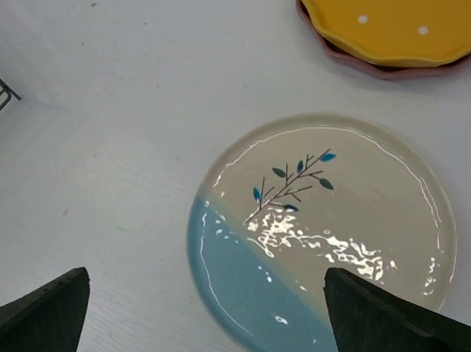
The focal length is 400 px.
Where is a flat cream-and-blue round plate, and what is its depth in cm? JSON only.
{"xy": [325, 245], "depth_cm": 32.1}
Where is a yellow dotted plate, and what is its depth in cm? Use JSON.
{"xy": [406, 14], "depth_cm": 33.0}
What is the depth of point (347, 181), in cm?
32.9
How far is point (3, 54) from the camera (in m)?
0.448
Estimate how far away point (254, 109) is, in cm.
36.6
